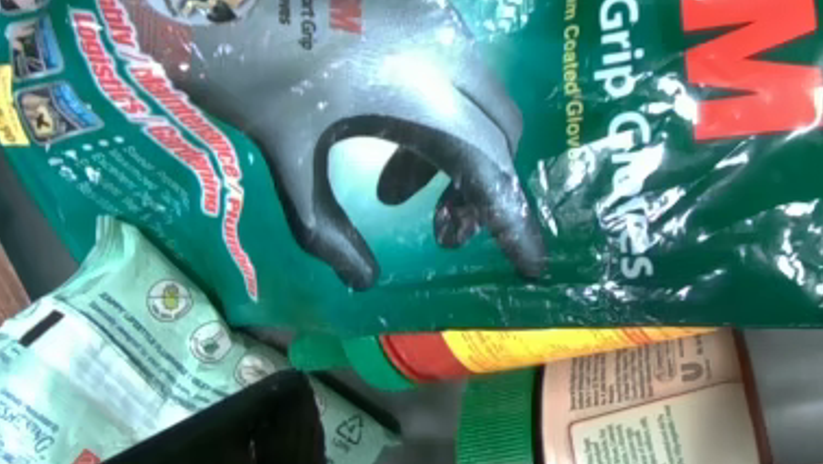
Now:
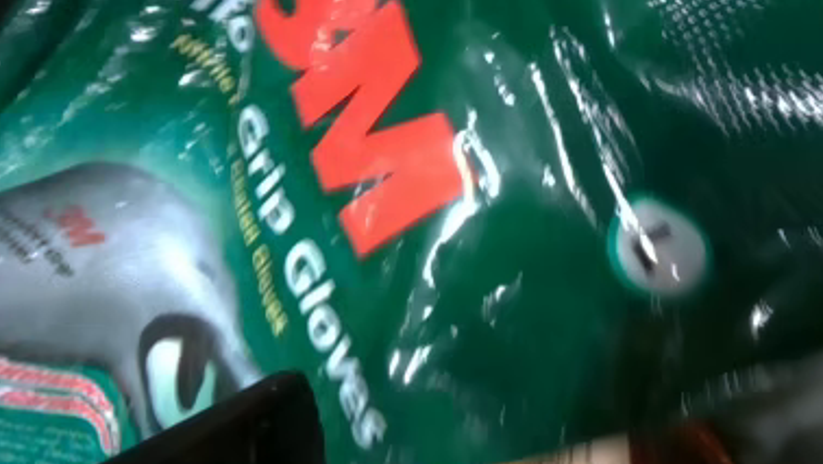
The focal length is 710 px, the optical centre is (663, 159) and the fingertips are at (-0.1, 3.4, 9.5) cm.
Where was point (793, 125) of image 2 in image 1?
out of view
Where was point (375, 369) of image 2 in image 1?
[660, 226]
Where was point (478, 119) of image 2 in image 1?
out of view
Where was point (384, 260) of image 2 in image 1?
[710, 150]
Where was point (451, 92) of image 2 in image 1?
out of view
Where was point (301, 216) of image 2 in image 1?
[642, 93]
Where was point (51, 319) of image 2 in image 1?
[259, 78]
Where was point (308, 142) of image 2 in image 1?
[682, 43]
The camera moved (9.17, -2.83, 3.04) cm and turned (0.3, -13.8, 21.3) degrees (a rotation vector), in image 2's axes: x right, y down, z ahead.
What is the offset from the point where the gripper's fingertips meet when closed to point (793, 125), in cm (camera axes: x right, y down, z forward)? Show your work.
In image 1: out of view, so can't triangulate
Depth by eye ≈ 9.1 cm
Right of the camera = (x - centre x) · depth / focal length = (793 - 663) · 9.1 / 710 = 1.7 cm
Down from the camera = (y - centre y) · depth / focal length = (125 - 159) · 9.1 / 710 = -0.4 cm
From the fingertips = (right, down, depth) - fingertips = (1.7, -0.4, 9.1) - (-0.1, 3.4, 9.5) = (1.8, -3.8, -0.4) cm
Between the fingers? no
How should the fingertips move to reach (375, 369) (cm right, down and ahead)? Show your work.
In image 1: (660, 226)
Lens distortion: small
Corrected for the turn = (660, 226) rotated by (-0.3, 13.8, -21.3) degrees = (857, 196)
Disparity in x = 857 - 375 = 482 px
Pixels from centre = 857 - 663 = 194 px
Depth = (focal length · move right - pixels from centre · move ahead) / disparity = (710 · 9.17 - 194 · 3.04) / 482 = (6510.7 - 589.76) / 482 = 5920.94 / 482 = 12.3 cm
Right of the camera = (x - centre x) · depth / focal length = (375 - 663) · 12.3 / 710 = -5.0 cm
Down from the camera = (y - centre y) · depth / focal length = (369 - 159) · 12.3 / 710 = 3.6 cm
From the fingertips = (right, down, depth) - fingertips = (-5.0, 3.6, 12.3) - (-0.1, 3.4, 9.5) = (-4.9, 0.2, 2.8) cm
Between the fingers? no
